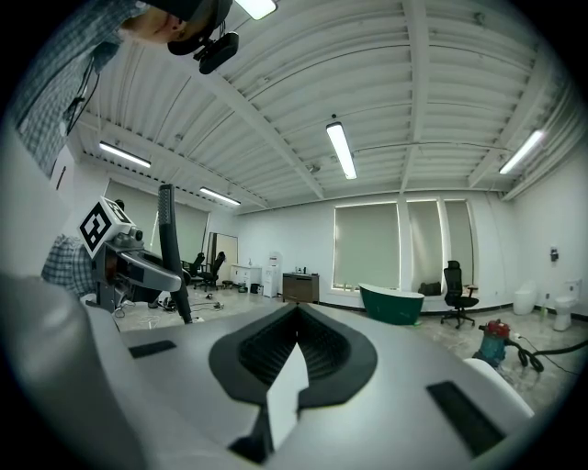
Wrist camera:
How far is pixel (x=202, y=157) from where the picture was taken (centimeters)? About 222.6 centimeters
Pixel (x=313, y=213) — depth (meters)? About 3.837 meters
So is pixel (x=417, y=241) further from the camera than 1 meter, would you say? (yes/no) Yes
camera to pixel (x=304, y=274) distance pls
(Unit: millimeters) About 3531 millimeters
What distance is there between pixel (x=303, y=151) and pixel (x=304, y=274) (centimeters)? About 283.6 centimeters
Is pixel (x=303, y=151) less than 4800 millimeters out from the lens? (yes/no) Yes
